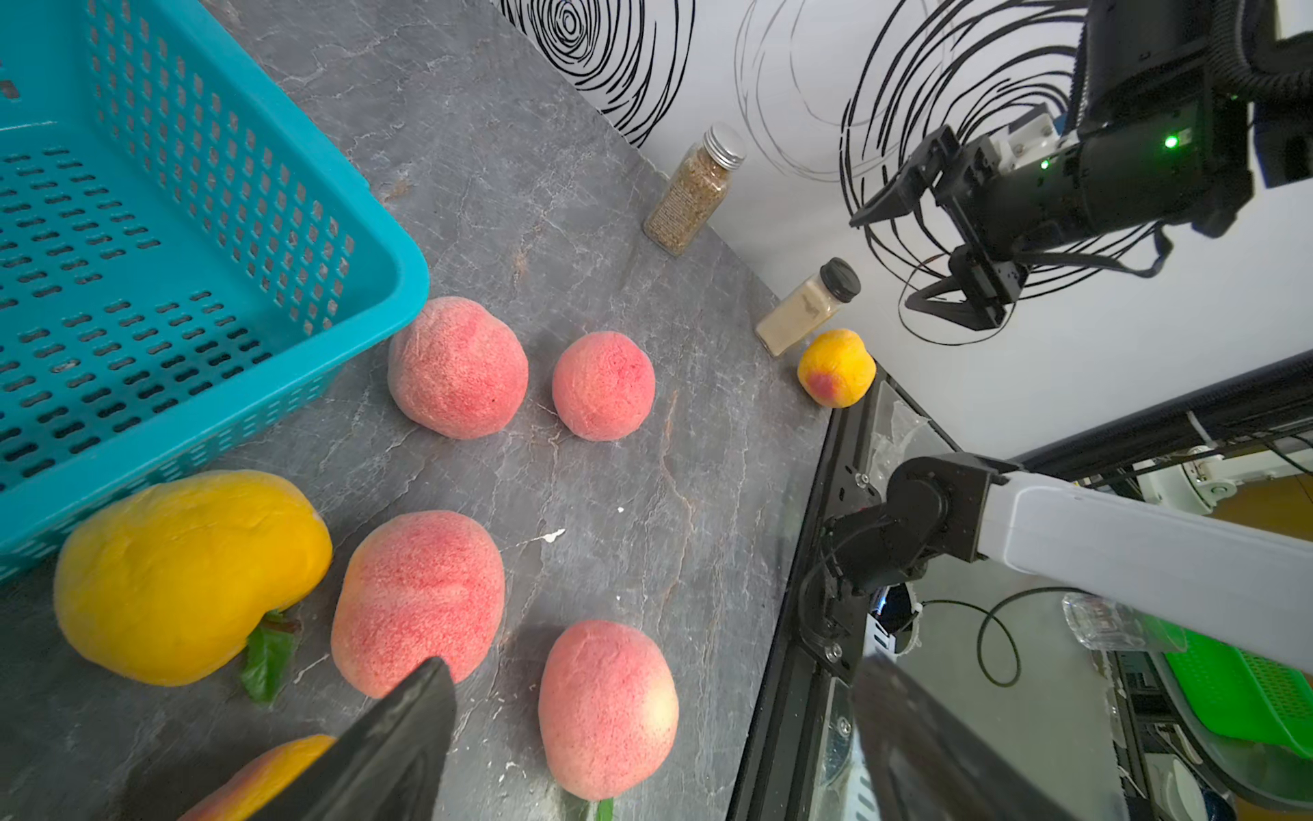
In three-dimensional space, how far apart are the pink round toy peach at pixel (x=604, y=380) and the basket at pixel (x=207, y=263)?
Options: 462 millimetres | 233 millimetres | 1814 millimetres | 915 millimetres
233 millimetres
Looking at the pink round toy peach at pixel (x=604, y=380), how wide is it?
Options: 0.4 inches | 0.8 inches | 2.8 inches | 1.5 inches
2.8 inches
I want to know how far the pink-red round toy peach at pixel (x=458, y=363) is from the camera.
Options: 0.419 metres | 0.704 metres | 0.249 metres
0.249 metres
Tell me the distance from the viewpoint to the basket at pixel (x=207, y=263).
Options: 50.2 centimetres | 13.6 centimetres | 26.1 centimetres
26.1 centimetres
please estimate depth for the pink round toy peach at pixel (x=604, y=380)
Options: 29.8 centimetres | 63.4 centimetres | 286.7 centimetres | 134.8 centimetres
29.8 centimetres
